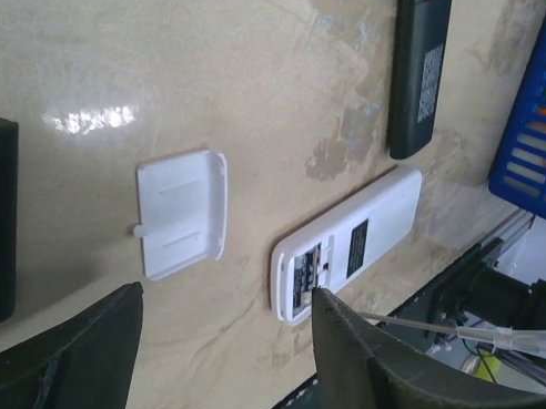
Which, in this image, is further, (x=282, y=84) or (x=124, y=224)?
(x=282, y=84)

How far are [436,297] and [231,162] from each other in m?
0.383

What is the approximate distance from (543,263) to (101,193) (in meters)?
0.821

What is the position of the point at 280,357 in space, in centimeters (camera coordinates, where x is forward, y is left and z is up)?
(28.0, -0.5, -10.1)

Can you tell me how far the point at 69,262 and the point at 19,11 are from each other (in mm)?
76

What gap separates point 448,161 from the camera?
37.0cm

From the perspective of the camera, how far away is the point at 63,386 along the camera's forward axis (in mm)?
79

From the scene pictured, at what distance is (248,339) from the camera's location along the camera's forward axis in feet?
0.799

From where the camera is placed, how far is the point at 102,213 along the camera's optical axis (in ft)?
0.470

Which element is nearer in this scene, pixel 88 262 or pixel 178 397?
pixel 88 262

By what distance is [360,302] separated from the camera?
346 millimetres

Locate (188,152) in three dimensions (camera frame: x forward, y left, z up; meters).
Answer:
(0.161, 0.032, 0.019)

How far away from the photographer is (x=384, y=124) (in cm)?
26.4

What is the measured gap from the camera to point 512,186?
0.459 metres

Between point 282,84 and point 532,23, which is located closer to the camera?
point 282,84

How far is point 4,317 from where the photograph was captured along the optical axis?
0.123 meters

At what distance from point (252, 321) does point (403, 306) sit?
0.796 feet

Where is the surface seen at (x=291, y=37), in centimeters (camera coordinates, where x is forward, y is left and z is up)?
(17.9, -0.7, 6.8)

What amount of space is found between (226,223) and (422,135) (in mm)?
145

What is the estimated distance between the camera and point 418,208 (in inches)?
14.28

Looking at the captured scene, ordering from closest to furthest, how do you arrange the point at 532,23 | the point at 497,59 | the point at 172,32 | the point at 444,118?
the point at 172,32 → the point at 444,118 → the point at 497,59 → the point at 532,23

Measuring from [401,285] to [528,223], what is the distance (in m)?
0.463

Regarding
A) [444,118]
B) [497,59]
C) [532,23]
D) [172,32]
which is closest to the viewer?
[172,32]
